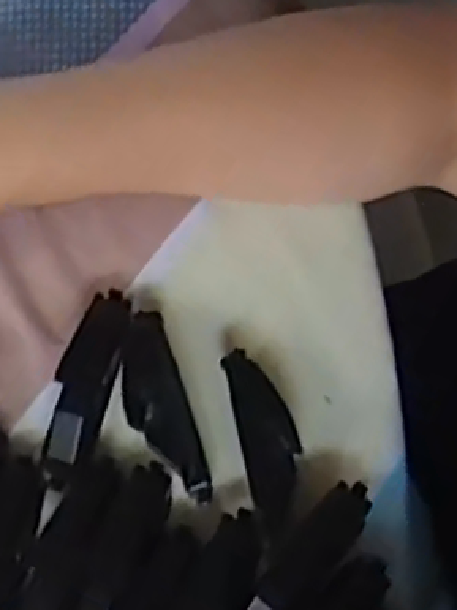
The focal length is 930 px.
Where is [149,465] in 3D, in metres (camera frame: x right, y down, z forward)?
(-0.030, 0.063, 0.370)

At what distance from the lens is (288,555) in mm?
344

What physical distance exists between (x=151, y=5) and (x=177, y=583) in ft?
0.878

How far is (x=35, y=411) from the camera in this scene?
38.6 cm

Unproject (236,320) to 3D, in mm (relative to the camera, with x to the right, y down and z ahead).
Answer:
(4, 6, 389)

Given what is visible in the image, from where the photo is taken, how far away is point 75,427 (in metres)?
0.373

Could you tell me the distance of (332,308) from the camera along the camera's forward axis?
1.262 feet

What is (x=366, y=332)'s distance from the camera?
1.248 ft

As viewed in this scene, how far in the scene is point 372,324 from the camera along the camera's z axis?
38.1cm

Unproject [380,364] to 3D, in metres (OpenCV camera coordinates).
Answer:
(0.063, 0.024, 0.376)

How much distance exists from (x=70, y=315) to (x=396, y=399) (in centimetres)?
14.1

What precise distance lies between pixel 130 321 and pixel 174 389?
3.4 centimetres

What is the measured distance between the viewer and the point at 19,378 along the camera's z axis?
39.5 centimetres

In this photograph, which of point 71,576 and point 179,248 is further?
point 179,248

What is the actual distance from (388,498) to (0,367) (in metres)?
0.168

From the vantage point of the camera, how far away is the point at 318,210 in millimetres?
397

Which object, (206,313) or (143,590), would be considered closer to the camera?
(143,590)

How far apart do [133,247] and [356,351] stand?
106mm

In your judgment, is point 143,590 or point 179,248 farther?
point 179,248

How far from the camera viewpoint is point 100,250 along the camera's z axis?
406mm

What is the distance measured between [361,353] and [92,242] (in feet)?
0.410
